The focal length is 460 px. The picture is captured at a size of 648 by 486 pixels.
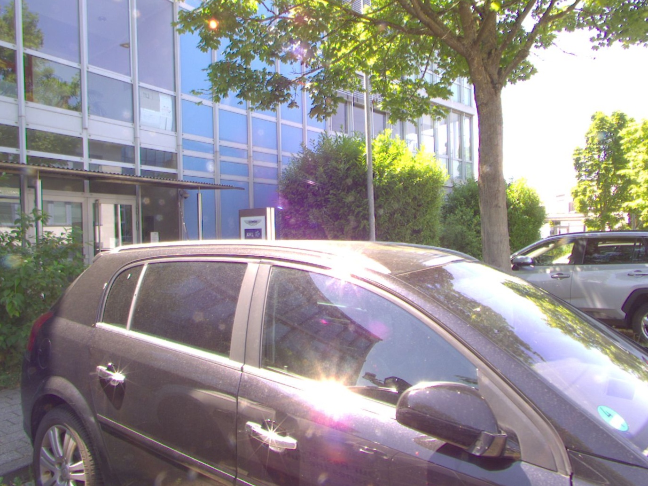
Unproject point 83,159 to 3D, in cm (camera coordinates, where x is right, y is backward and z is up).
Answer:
(-497, -940, 166)

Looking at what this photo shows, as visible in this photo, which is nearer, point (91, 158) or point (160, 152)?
point (91, 158)

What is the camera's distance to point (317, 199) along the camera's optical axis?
440 inches

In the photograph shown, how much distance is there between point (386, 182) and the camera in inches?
418

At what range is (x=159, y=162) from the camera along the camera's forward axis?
11900 mm

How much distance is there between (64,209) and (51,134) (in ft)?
16.4

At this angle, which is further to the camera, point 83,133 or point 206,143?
point 206,143

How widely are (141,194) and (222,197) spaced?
252 centimetres

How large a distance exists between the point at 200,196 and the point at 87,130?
3.23m

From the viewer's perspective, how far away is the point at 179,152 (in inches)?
448

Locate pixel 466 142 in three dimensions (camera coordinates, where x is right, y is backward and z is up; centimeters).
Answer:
(703, -2287, 475)

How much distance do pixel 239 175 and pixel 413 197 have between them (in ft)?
16.1

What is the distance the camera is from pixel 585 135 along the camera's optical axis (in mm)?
26407

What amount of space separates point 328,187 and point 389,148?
2029 millimetres

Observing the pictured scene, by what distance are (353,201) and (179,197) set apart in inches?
172

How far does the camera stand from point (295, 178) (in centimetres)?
1173

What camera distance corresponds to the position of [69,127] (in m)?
9.17

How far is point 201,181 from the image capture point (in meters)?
11.9

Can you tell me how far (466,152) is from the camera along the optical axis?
22.9m

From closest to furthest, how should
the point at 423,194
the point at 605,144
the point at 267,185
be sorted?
the point at 423,194, the point at 267,185, the point at 605,144

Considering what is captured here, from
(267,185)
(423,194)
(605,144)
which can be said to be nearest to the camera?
(423,194)

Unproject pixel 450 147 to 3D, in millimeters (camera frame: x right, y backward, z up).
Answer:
(6029, -22079, 4353)
